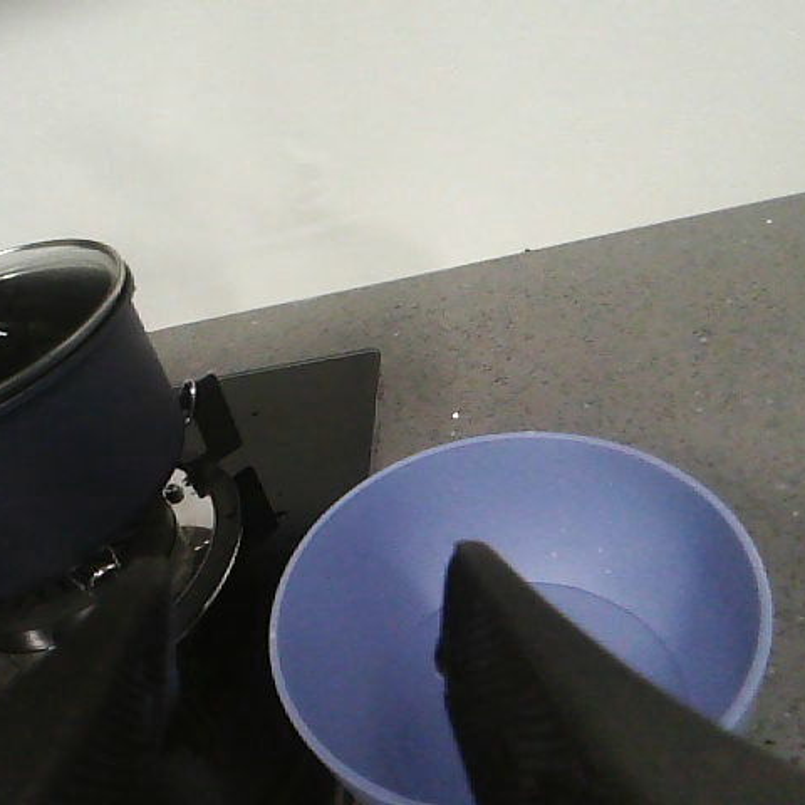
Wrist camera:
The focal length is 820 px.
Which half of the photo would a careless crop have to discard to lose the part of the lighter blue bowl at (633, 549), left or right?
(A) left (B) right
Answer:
(B) right
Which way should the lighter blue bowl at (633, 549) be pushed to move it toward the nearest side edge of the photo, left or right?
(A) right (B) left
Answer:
(A) right
